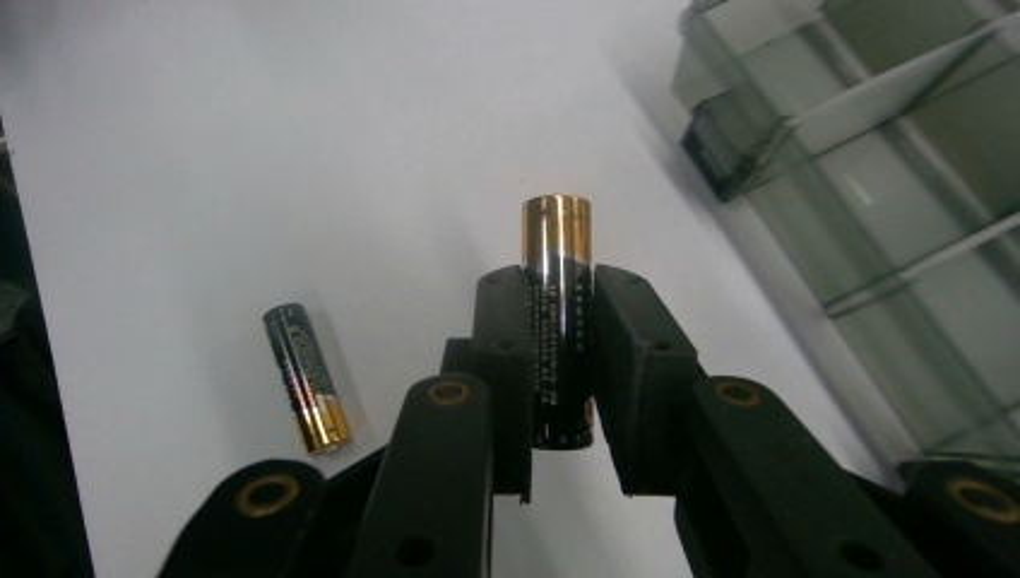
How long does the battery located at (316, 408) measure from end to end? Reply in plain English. About 4.9 cm.
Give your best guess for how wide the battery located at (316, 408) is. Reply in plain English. 1.3 cm
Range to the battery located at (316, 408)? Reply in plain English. The depth is 16.3 cm.
